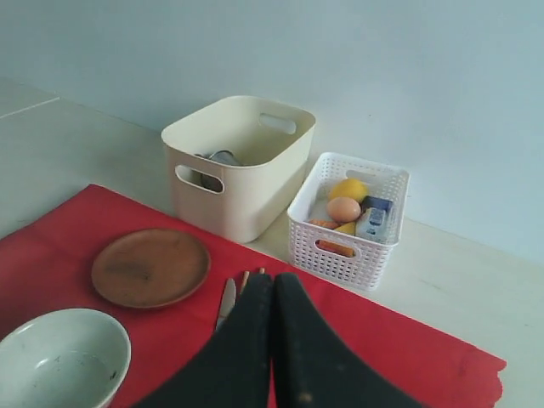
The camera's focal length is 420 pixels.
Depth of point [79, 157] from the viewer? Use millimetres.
approximately 812 millimeters

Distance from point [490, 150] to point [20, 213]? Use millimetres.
approximately 711 millimeters

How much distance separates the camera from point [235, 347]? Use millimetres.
approximately 79 millimeters

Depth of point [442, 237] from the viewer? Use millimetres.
approximately 684 millimeters

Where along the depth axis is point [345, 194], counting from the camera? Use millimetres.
approximately 677 millimeters

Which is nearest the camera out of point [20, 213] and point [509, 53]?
point [509, 53]

